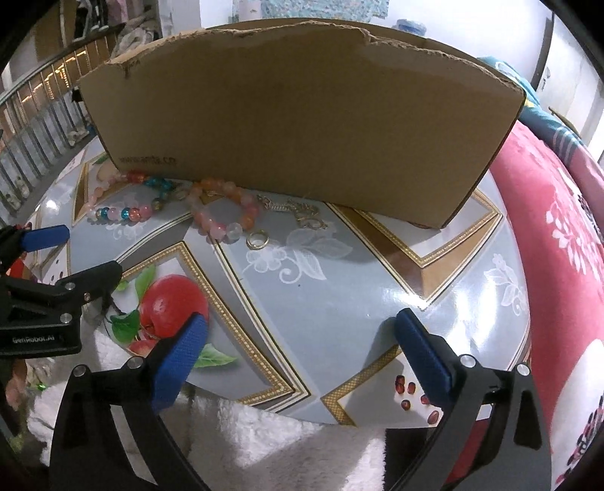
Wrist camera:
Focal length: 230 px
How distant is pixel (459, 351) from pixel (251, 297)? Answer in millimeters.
123
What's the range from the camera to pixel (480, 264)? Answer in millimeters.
127
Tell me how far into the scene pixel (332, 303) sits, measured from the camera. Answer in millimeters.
119
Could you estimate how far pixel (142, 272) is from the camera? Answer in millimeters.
123
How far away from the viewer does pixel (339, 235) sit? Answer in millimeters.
141
